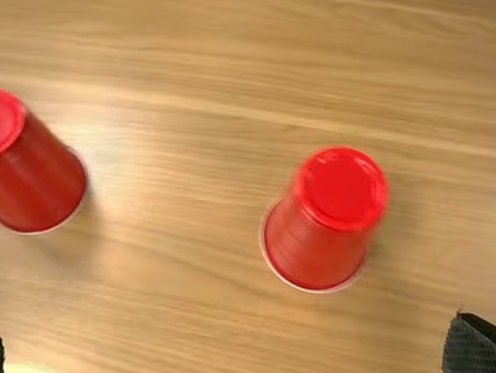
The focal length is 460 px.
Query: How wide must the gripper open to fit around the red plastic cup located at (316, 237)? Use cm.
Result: 6.9
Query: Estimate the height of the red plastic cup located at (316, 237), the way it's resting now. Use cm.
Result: 11.5
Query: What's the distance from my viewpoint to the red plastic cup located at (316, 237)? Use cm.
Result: 31.9
